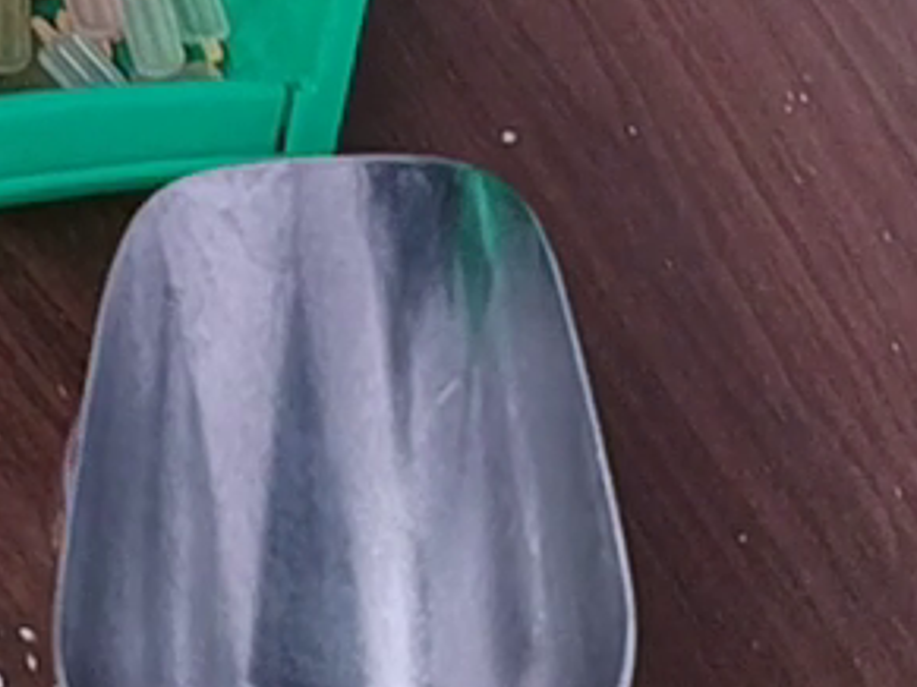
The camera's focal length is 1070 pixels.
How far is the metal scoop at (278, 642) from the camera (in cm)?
10.7
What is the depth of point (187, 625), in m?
0.105
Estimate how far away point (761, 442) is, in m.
0.364
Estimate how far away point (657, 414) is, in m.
0.348
